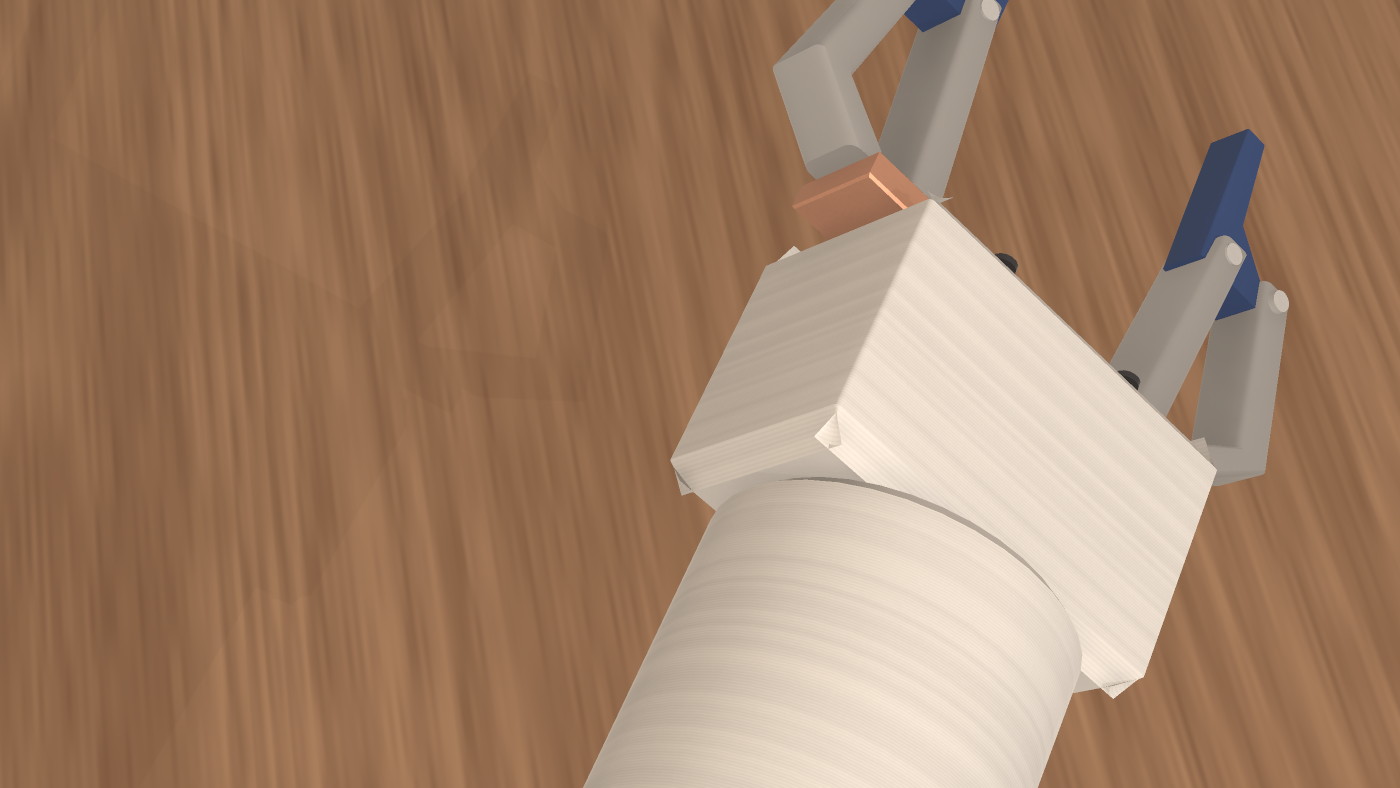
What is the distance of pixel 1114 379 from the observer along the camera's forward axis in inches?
18.60

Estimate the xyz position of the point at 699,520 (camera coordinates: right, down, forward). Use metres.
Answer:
(0.000, 0.034, 0.716)

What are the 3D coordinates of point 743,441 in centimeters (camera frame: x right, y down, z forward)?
(0.7, 0.8, 44.9)

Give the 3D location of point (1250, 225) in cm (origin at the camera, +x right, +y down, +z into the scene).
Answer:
(16.0, -4.9, 77.3)

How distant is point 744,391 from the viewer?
1.509 ft

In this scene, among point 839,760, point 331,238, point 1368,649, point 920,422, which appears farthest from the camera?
point 331,238

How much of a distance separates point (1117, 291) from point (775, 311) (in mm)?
306

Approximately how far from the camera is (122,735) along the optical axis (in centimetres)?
68.0

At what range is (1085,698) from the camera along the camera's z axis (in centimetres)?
68.6

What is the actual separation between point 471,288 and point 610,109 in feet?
0.253

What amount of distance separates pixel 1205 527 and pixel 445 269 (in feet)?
0.743

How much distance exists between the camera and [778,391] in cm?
45.0

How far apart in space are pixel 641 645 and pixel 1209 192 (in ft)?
0.738

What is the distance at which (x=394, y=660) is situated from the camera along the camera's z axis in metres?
0.692

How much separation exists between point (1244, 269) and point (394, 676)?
265 mm

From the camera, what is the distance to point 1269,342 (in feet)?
1.727

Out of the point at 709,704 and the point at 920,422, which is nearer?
the point at 709,704

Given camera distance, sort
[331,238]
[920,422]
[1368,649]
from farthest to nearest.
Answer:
[331,238], [1368,649], [920,422]

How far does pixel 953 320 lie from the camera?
17.75 inches

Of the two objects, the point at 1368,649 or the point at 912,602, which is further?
the point at 1368,649

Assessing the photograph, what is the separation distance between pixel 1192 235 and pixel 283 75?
360 mm

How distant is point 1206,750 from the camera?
2.224ft

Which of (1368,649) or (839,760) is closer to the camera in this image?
(839,760)
